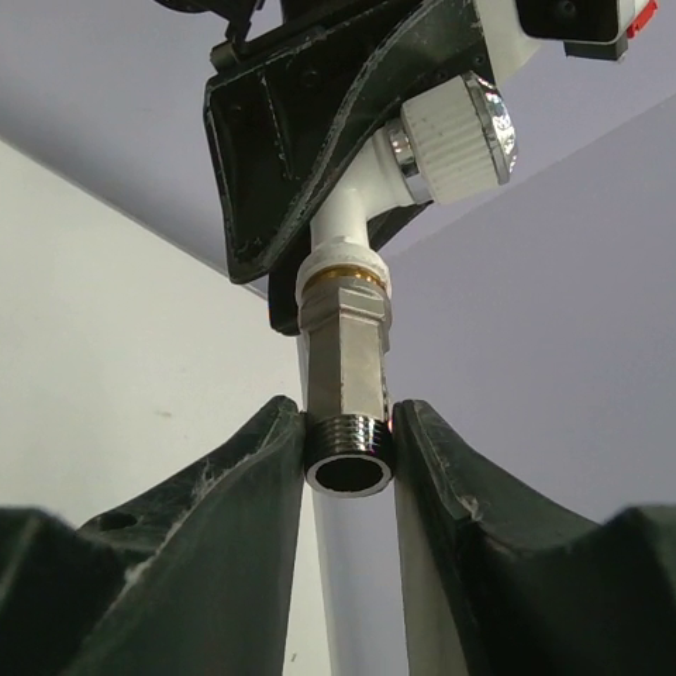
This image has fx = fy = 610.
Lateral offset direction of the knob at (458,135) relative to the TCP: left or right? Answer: Right.
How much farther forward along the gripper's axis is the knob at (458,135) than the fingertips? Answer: Roughly 3.5 inches.
